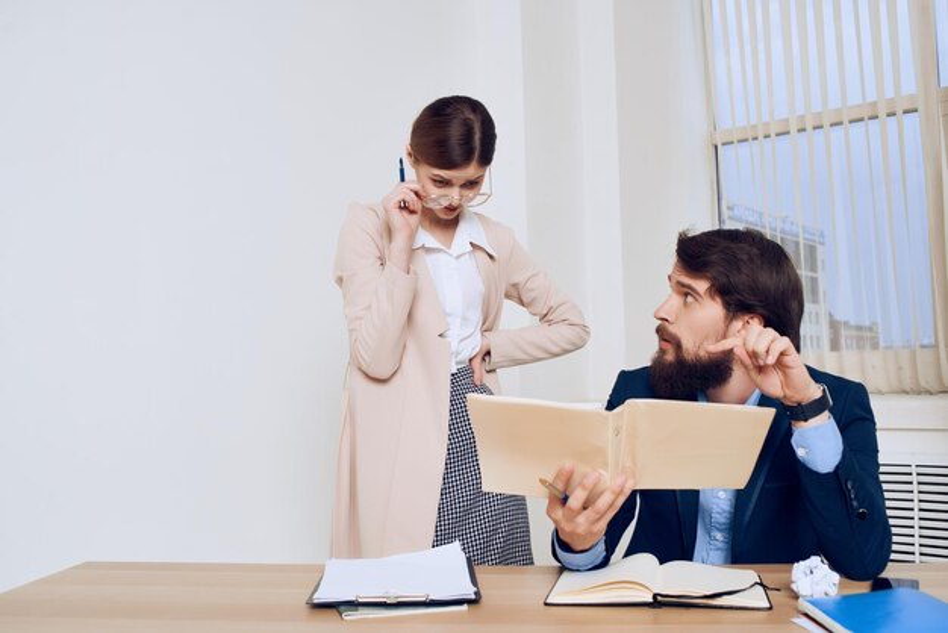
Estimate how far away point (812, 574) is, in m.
1.24
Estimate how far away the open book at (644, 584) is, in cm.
126.9
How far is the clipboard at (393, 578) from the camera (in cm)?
125.8
